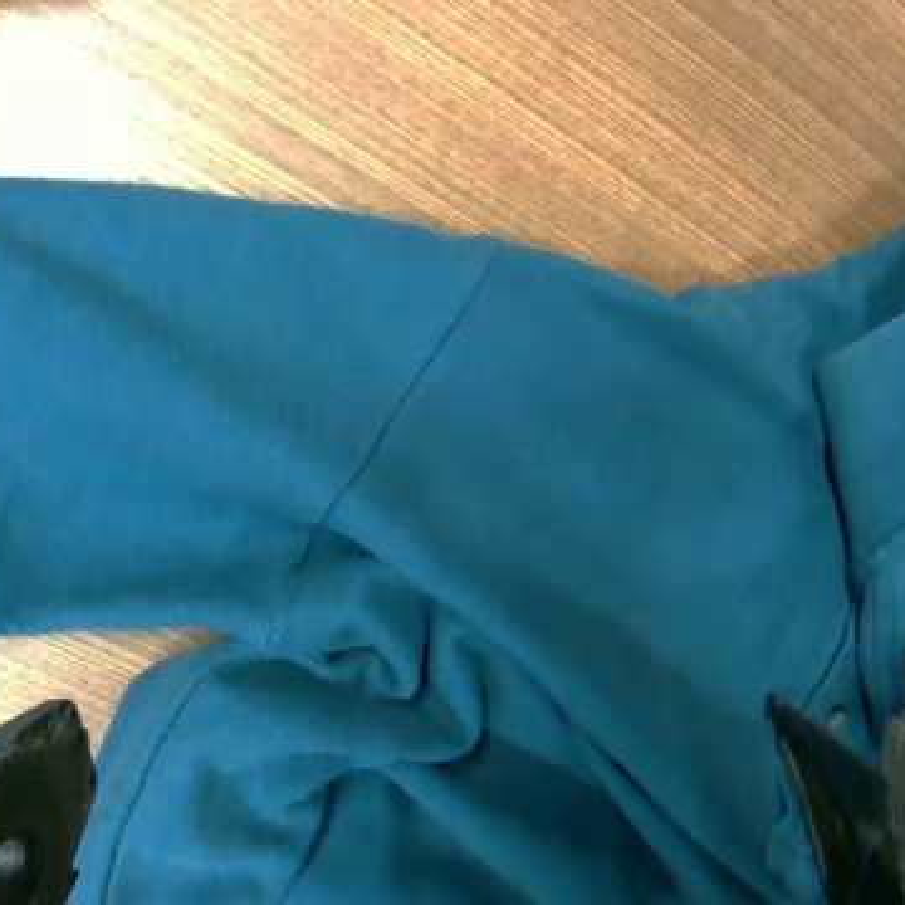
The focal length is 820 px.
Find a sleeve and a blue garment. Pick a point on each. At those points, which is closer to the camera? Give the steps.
Sleeve: at (134, 353), depth ≈ 24.3 cm
Blue garment: at (554, 506), depth ≈ 28.3 cm
Comparison: 24.3 < 28.3
Closer: sleeve
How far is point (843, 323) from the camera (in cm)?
30.7
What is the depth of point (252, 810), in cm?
24.6
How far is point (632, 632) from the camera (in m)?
0.287
